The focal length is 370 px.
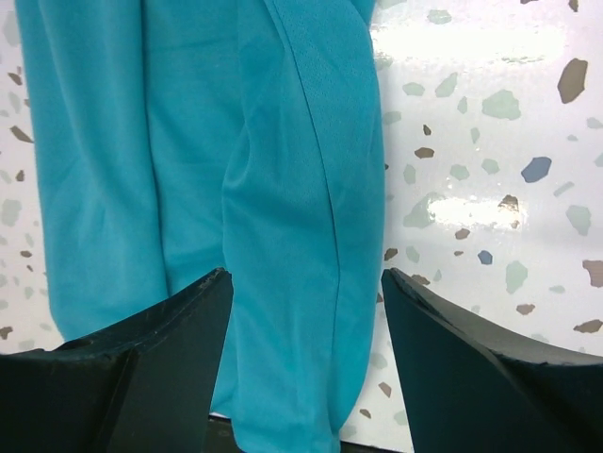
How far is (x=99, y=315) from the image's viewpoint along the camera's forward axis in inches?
11.12

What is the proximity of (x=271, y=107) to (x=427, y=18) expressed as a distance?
0.091 m

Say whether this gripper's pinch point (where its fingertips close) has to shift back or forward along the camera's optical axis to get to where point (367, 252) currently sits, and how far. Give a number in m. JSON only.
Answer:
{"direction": "forward", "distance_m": 0.074}

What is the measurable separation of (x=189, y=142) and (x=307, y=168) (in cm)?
7.6

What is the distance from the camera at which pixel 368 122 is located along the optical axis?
7.87 inches

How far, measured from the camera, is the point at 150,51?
21.0 cm

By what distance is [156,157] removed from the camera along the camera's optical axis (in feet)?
0.762

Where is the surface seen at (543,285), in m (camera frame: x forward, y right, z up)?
(0.220, 0.141, -0.032)

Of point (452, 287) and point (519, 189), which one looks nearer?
point (519, 189)

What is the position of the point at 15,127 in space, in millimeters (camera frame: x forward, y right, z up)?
(257, -206, 73)

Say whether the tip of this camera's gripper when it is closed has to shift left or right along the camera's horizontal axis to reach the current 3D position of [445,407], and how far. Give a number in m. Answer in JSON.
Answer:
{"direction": "right", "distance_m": 0.032}

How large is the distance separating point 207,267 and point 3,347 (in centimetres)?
23.9

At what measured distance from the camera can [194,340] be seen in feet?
0.339

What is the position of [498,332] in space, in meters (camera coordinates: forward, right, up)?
(0.083, 0.043, -0.023)

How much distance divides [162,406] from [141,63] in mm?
201

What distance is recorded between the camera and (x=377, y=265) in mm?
229

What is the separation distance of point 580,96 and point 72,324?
0.370 metres

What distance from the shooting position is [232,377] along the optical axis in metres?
0.274

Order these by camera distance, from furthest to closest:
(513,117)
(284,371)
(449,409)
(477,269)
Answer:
(284,371) > (477,269) > (513,117) > (449,409)

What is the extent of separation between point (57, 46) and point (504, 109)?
260 millimetres

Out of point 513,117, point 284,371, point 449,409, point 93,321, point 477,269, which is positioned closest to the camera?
point 449,409

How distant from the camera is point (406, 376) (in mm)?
116

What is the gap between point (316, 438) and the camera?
0.848 ft

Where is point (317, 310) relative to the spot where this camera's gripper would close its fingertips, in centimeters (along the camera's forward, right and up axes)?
(8.2, 0.6, -3.1)

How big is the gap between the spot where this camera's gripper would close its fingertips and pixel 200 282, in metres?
0.043

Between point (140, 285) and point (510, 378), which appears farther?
point (140, 285)
